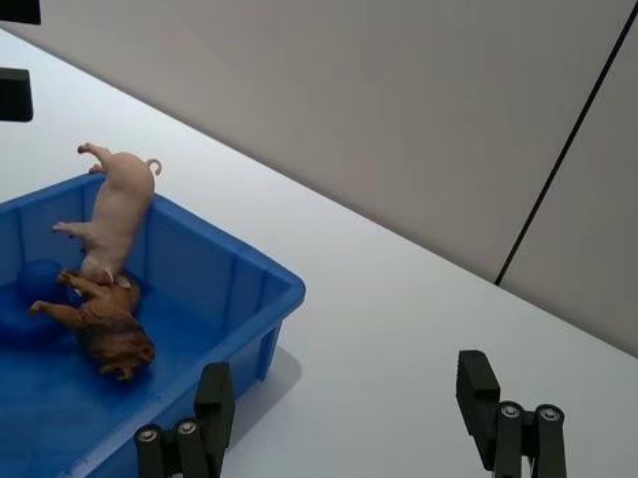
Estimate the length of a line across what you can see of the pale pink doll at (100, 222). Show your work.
Physical span ≈ 8.1 cm
Edges: (84, 274), (122, 152)
Span in pixels = √((122 − 84)² + (274 − 152)²) = 128 px
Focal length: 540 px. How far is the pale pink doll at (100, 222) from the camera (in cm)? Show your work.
Depth = focal length × physical span / span in pixels = 540 × 8.1 / 128 = 34.2 cm
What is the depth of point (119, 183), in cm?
33.7
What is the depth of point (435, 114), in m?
0.486
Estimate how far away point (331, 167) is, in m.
0.565
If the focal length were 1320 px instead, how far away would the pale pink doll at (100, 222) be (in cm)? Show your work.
Depth = focal length × physical span / span in pixels = 1320 × 8.1 / 128 = 83.5 cm
